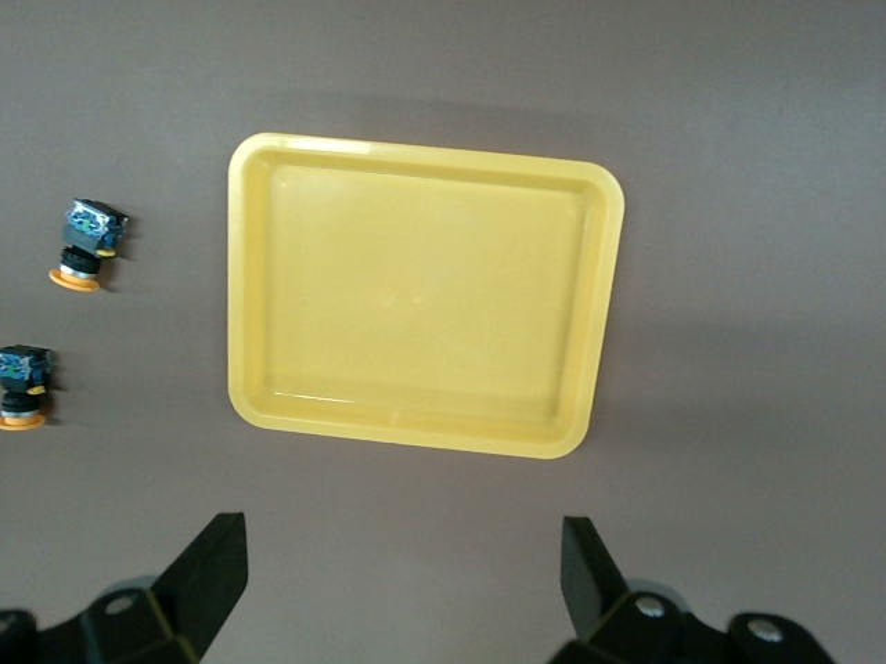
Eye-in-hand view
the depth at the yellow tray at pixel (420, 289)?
49.5 centimeters

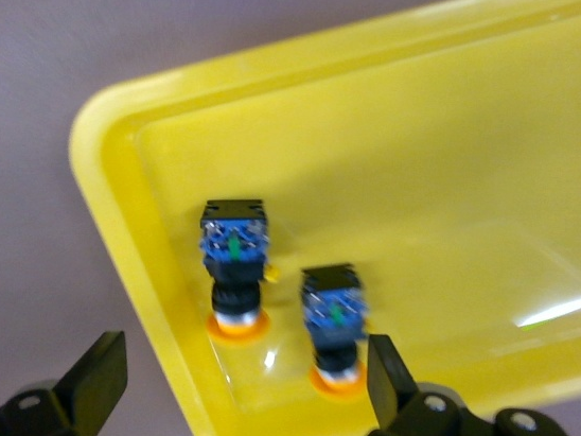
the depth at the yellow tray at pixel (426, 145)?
23.2 centimeters

